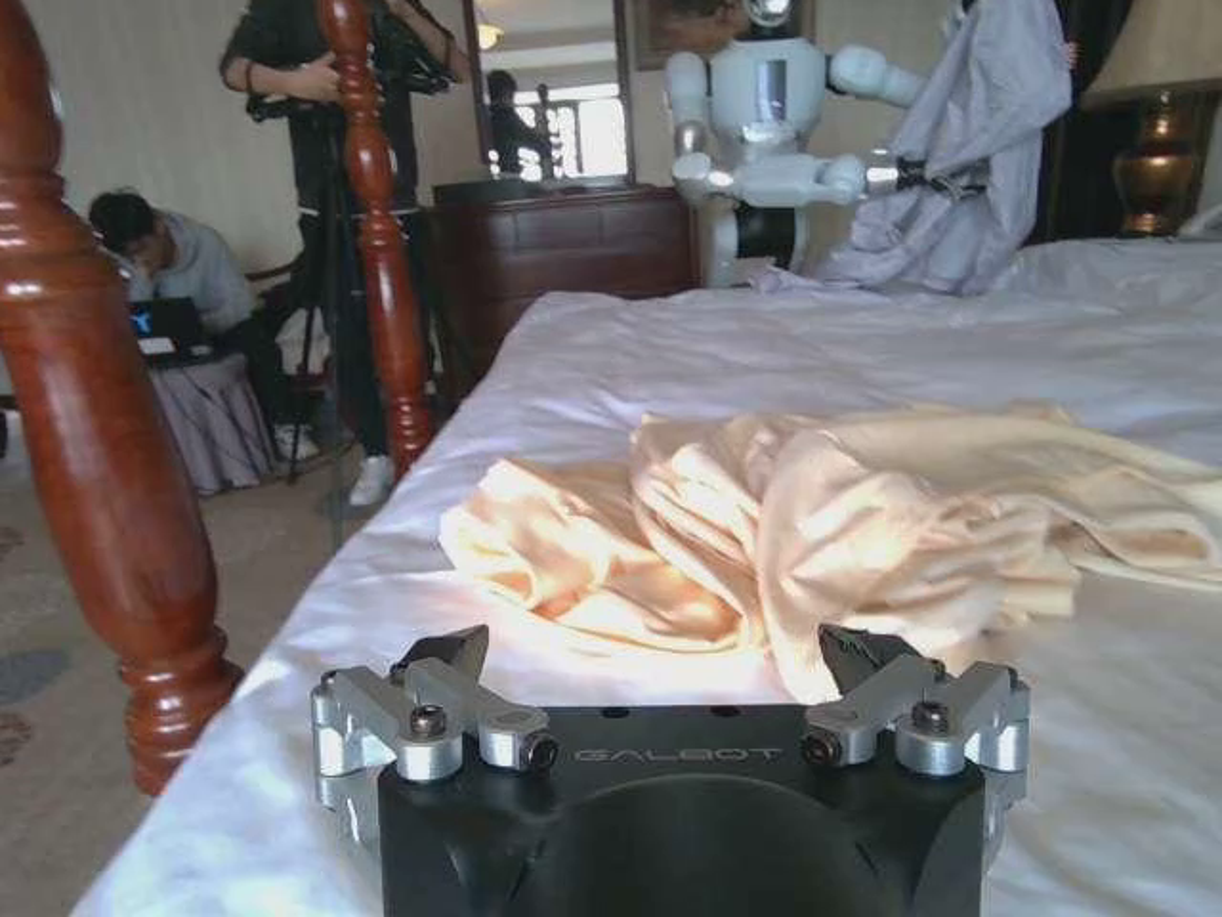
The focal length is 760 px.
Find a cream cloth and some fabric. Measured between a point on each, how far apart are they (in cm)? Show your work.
Cream cloth: at (936, 526), depth ~ 39.8 cm
Fabric: at (999, 85), depth ~ 135.1 cm
Difference across the image ~ 89.6 cm
Depth difference = 135.1 - 39.8 = 95.3 cm
Total distance = sqrt(difference across the image**2 + depth difference**2) = sqrt(89.6**2 + 95.3**2) = 130.8 cm
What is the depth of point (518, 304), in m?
3.262
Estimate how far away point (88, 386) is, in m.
0.496
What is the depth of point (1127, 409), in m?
0.742
